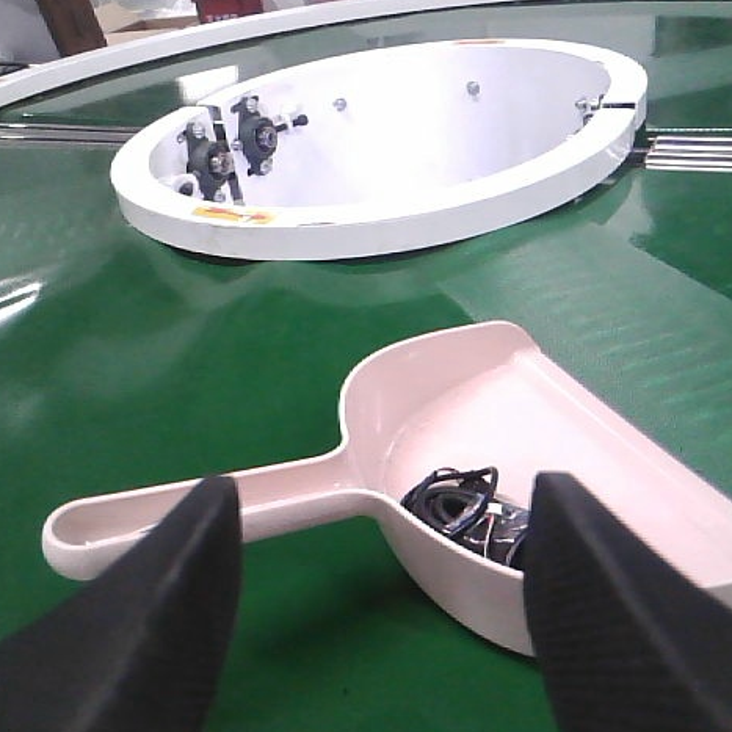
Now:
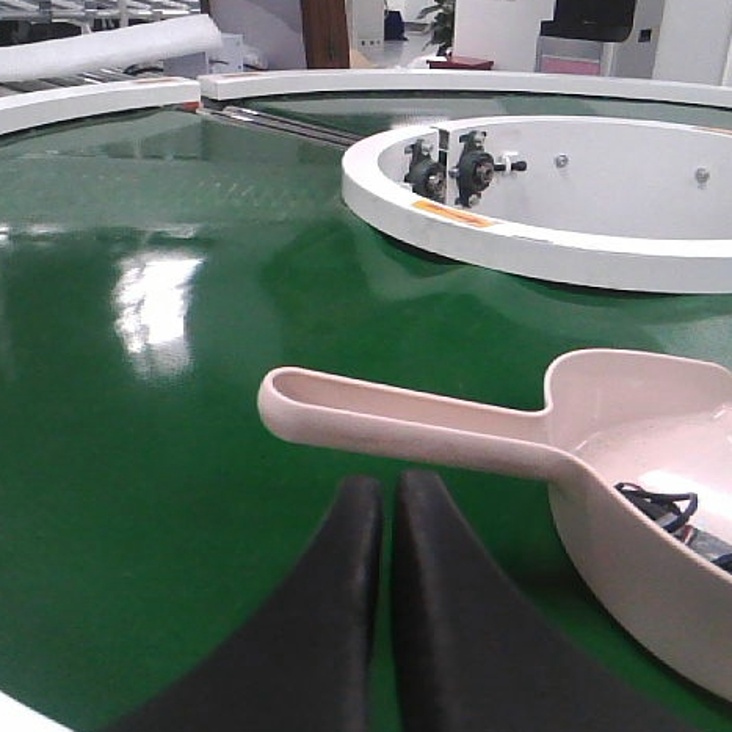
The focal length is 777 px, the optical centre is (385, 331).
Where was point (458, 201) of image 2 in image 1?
[250, 172]
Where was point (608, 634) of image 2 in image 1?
[446, 627]
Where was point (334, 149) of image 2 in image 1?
[104, 150]
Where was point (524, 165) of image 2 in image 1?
[305, 118]
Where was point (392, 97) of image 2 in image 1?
[156, 68]
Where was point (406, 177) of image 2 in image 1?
[188, 166]
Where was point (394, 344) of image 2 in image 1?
[206, 375]
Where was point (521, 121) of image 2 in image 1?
[289, 74]
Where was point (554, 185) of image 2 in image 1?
[339, 131]
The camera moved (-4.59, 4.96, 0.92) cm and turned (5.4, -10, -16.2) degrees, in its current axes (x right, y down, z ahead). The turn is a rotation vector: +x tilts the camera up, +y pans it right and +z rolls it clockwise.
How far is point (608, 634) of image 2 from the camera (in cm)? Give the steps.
Same point in image 1: (446, 627)
Lens distortion: small
Corrected for the turn = (446, 627) rotated by (-5.4, 10, 16.2) degrees = (487, 746)
Disparity in x = 487 − 608 = -121 px
Pixels from centre = 487 − 385 = 102 px
Depth = (focal length × move right − pixels from centre × move ahead) / disparity = (777 × (-4.59) − 102 × 0.92) / (-121) = (-3566.43 − 93.84) / (-121) = -3660.27 / (-121) = 30.3 cm
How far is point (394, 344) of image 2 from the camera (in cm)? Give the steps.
Same point in image 1: (206, 375)
Lens distortion: small
Corrected for the turn = (206, 375) rotated by (-5.4, 10, 16.2) degrees = (327, 414)
Disparity in y = 414 − 344 = 70 px
Pixels from centre = 414 − 331 = 83 px
Depth = (focal length × move down − pixels from centre × move ahead) / disparity = (777 × 4.96 − 83 × 0.92) / 70 = (3853.92 − 76.36) / 70 = 3777.56 / 70 = 54.0 cm
